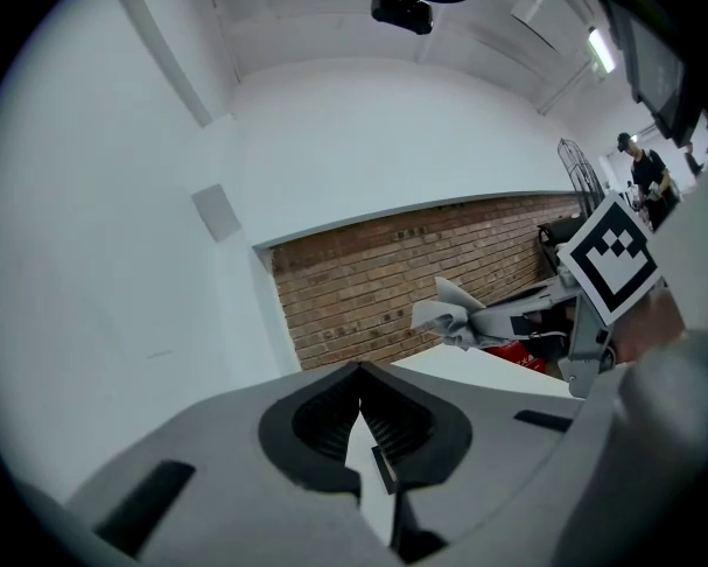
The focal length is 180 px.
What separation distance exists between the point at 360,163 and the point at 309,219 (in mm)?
402

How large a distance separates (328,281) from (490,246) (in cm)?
107.7

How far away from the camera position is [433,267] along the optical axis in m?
0.948

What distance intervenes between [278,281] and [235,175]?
0.577 metres

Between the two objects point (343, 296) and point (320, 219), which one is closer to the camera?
point (320, 219)

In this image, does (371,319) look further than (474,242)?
No

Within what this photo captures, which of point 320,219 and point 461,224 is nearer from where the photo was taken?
point 320,219

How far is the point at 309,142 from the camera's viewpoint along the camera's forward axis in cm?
77.4

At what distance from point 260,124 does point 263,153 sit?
270 mm

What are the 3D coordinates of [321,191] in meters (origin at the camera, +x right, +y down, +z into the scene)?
(-0.156, -0.435, 0.768)

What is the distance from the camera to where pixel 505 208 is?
1.025m

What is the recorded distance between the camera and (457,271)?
95.7 cm

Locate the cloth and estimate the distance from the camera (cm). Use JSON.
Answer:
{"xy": [448, 315], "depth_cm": 17.8}

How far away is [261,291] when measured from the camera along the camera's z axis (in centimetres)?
74.2

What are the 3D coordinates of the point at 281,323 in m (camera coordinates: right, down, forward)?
(-0.365, 0.205, 0.844)

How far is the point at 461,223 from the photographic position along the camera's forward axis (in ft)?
3.221

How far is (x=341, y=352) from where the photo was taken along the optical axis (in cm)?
88.2

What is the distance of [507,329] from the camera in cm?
13.5
